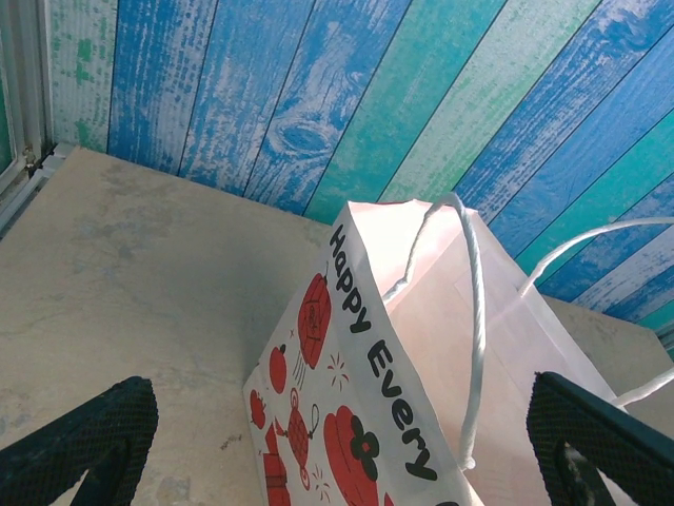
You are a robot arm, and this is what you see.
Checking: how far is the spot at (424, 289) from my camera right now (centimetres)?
33.6 cm
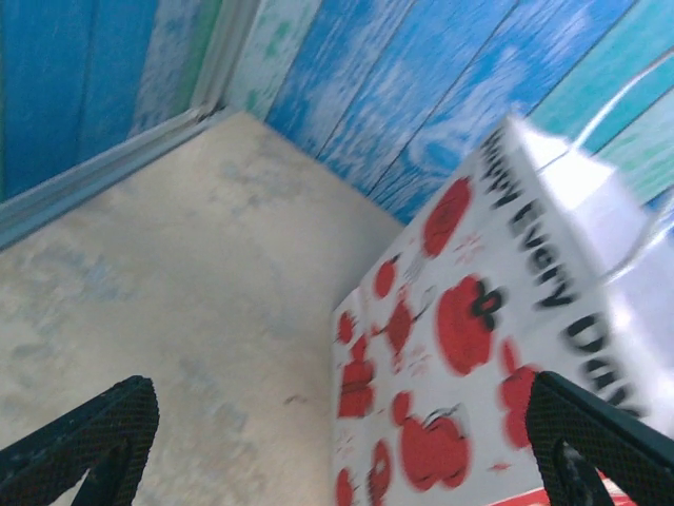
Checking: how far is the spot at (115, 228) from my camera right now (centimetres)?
37.3 cm
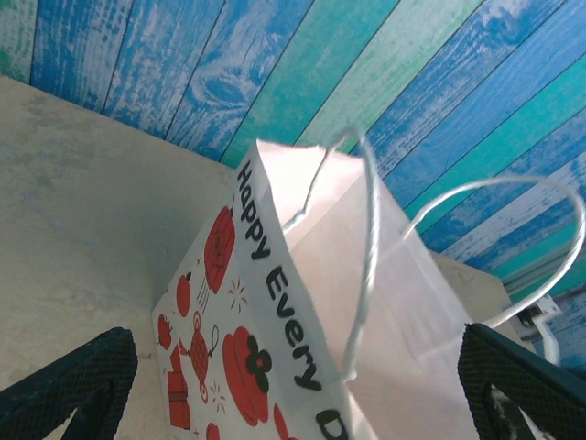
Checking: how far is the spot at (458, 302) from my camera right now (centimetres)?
23.9 cm
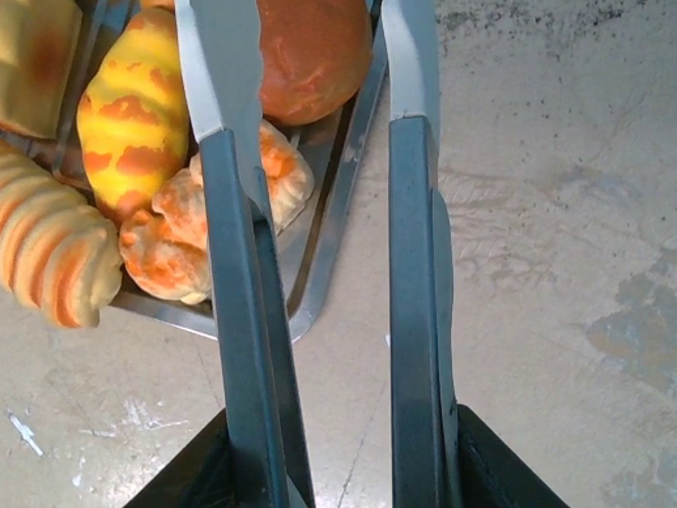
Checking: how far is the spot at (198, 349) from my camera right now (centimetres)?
30.9 cm
